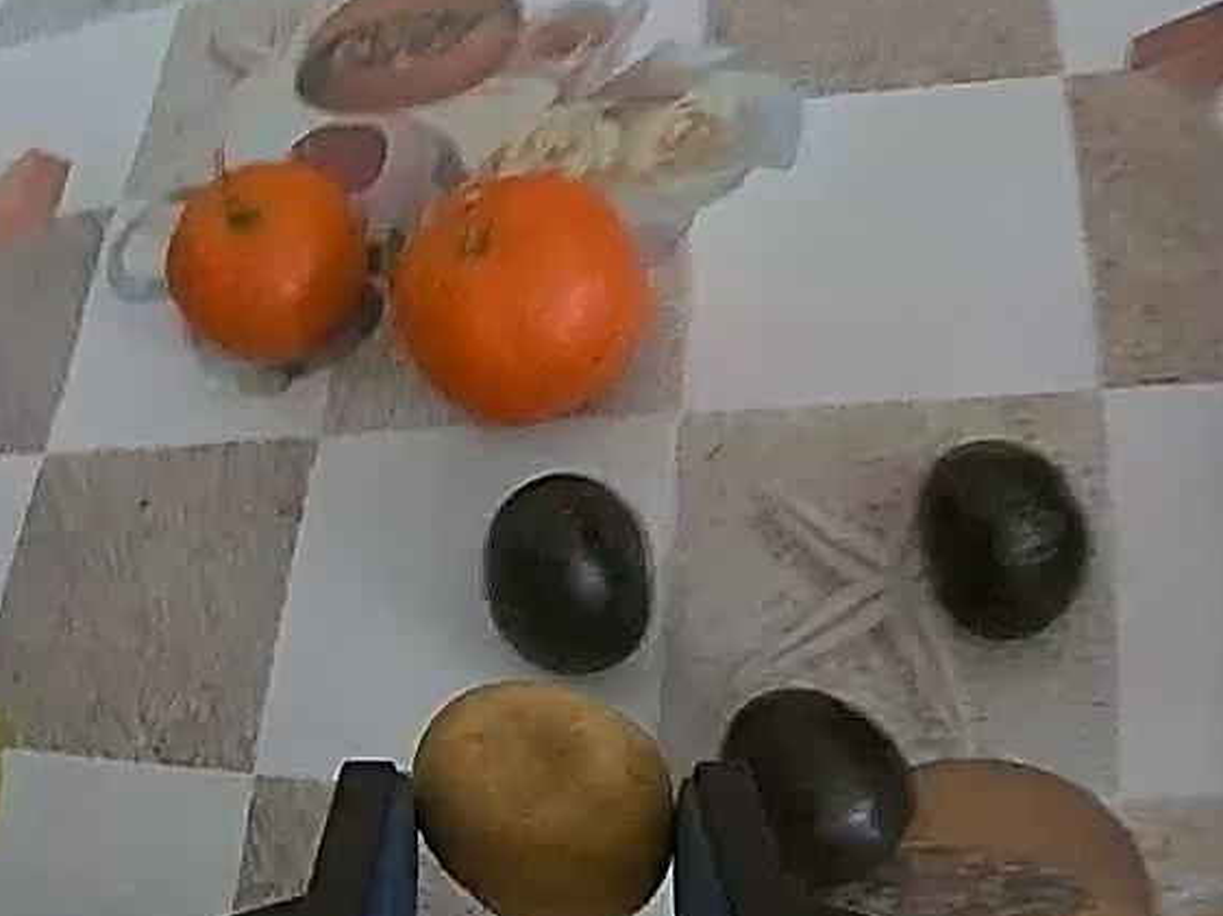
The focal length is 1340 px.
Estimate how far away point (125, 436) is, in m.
0.258
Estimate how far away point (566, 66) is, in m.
0.257
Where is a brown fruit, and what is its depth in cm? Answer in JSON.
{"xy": [540, 795], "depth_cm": 12.0}
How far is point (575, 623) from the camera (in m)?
0.185
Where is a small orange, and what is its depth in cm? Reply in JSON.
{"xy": [264, 266], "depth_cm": 22.8}
